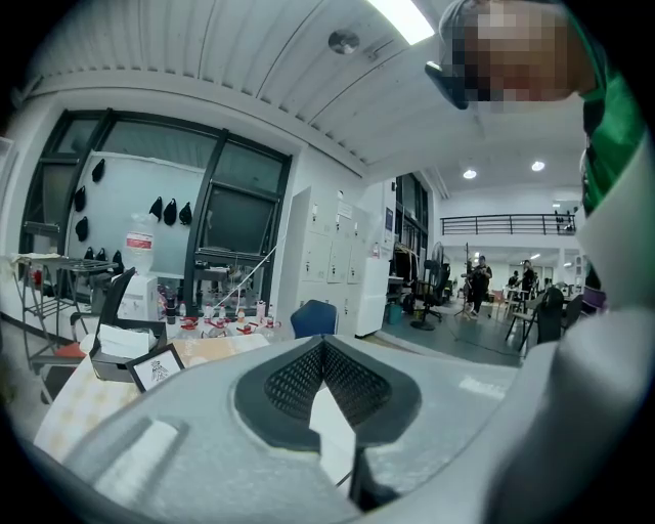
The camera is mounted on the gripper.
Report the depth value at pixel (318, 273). 1.46 metres.
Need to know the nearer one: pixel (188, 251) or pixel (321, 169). Pixel (188, 251).
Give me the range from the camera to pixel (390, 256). 3.12 metres.
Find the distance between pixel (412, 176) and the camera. 4.89 metres.
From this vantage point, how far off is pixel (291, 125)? 1.57 metres.
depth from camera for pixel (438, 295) 2.57 metres.
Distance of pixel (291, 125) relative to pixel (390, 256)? 2.89 metres.
